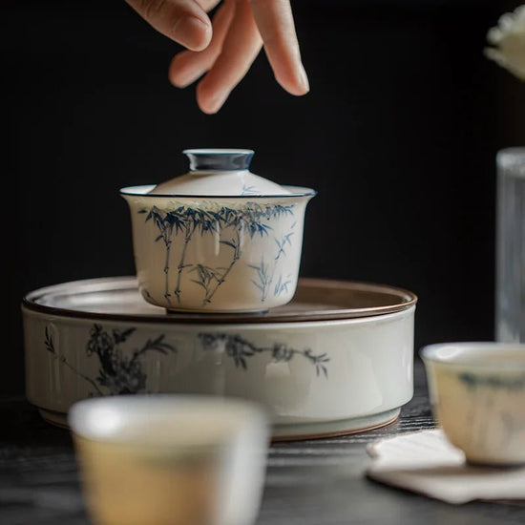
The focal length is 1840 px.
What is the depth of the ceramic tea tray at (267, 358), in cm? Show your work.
Edges: (24, 358), (412, 358)
Real span ≈ 18.3 cm
Span in pixels = 412 − 24 = 388 px
Distance from the camera = focal length × real span ÷ span in pixels = 1840 × 18.3 ÷ 388 = 86.8 cm
